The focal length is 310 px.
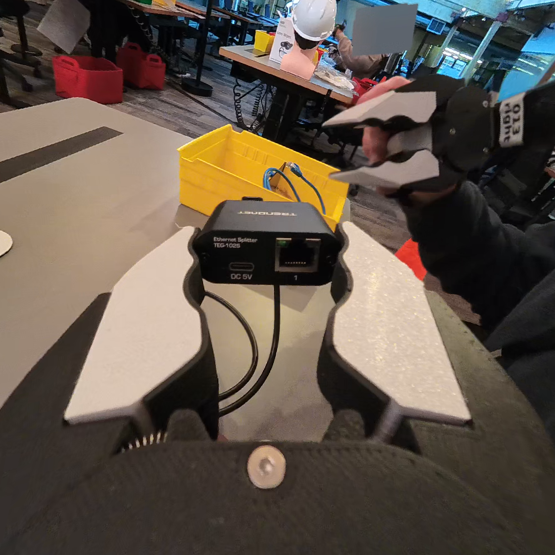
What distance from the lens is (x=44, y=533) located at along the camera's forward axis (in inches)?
1.76

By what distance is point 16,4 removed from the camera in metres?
1.95

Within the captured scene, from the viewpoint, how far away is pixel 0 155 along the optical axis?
49.2cm

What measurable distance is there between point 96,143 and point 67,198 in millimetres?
219

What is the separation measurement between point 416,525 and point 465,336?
0.05 meters

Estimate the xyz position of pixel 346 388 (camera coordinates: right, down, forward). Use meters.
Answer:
(0.015, 0.024, 0.071)

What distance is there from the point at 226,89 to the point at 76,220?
4.33 meters

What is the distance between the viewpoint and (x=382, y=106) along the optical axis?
0.806 ft

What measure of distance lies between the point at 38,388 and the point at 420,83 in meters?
0.31

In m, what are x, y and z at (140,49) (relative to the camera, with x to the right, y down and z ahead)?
(-1.339, -2.251, 2.800)

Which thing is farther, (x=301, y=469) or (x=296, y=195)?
(x=296, y=195)

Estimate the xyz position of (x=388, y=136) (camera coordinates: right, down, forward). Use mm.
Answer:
(112, -144, 303)

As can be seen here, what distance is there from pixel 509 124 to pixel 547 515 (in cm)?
31.1

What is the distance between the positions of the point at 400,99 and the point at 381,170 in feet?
0.20

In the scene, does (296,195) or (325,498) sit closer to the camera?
(325,498)

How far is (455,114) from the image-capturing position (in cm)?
26.3

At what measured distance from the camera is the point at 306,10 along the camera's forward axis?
54.15 inches

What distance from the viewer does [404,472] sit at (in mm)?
52

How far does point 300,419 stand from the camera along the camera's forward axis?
1.124ft

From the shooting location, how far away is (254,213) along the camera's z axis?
12.3cm
